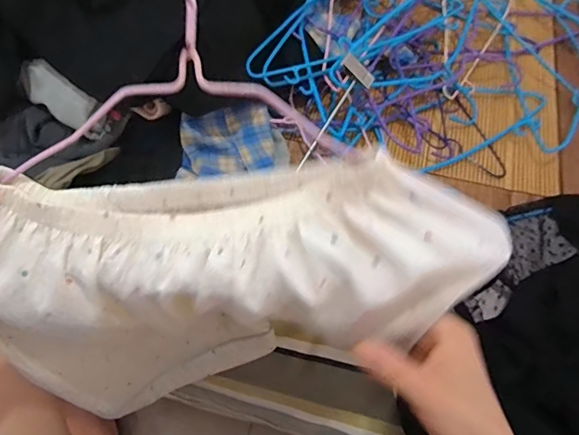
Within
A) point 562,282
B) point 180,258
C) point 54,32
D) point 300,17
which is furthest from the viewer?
point 300,17

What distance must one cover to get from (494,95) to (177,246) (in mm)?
775

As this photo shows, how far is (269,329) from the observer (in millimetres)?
568

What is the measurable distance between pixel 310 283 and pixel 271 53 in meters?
0.52

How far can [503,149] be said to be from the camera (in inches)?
31.66

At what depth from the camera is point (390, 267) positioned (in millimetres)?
287

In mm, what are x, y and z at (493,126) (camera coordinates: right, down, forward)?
(350, -158, 834)

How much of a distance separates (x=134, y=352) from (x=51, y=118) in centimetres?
34.3

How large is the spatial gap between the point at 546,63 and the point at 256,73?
62.0 cm

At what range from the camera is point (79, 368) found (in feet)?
1.48

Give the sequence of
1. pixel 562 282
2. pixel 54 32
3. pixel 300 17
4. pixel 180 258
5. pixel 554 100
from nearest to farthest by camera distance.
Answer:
pixel 180 258 → pixel 54 32 → pixel 562 282 → pixel 300 17 → pixel 554 100

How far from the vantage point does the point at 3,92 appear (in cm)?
58.3

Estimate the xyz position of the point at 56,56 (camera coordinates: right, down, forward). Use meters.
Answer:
(-0.305, -0.209, 0.564)

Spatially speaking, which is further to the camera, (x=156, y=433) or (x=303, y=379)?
(x=156, y=433)

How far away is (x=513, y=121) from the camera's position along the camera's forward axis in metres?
0.84

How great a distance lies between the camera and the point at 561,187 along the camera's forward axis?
0.77 m

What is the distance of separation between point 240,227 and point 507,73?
79.8cm

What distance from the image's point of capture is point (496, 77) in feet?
2.94

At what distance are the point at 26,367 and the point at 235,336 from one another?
9.68 inches

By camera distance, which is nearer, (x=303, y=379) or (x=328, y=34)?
(x=303, y=379)

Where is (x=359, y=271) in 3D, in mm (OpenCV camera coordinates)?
(42, 34, 291)

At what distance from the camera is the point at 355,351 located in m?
0.31

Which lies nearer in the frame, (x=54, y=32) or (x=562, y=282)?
(x=54, y=32)
